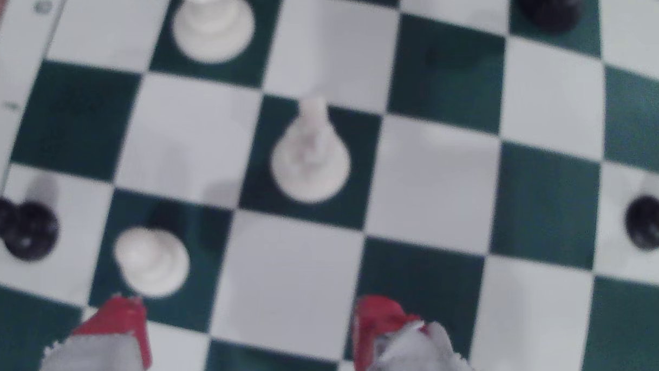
> Tell me if the point at (308, 37) is beyond 40 cm from the camera.
nope
> In this picture, how far from the camera is the point at (165, 295)?
That's 18.0 cm.
> Checking: how far is the point at (554, 255) from my camera right now?
The point at (554, 255) sits about 19.1 cm away.
> i need the depth for the point at (219, 141)
Around 19.2 cm.
> Calculate the distance from the point at (308, 37) to the point at (155, 33).
Somewhere around 4.8 cm.
> Calculate the distance from the point at (219, 141) to the point at (165, 295).
Around 4.7 cm.
